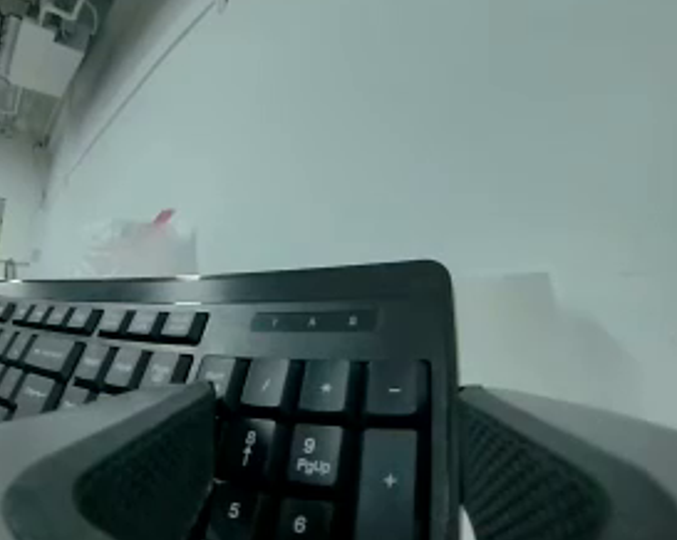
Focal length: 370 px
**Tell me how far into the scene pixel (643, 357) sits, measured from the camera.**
Around 35.8 centimeters.

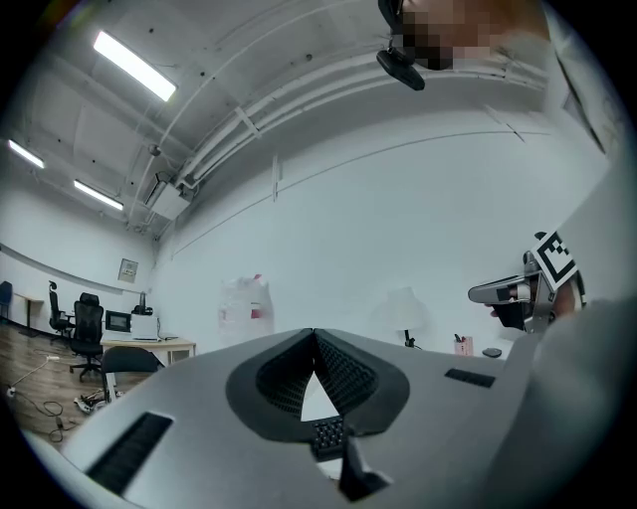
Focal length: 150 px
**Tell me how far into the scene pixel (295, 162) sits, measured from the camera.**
Around 141.2 centimeters.

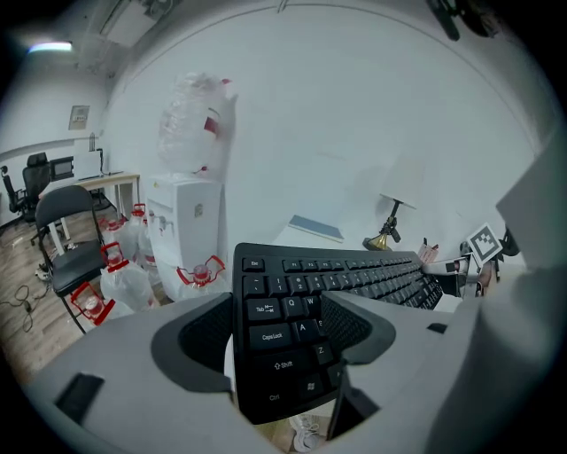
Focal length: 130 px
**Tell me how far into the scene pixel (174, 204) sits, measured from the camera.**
Around 43.4 centimeters.

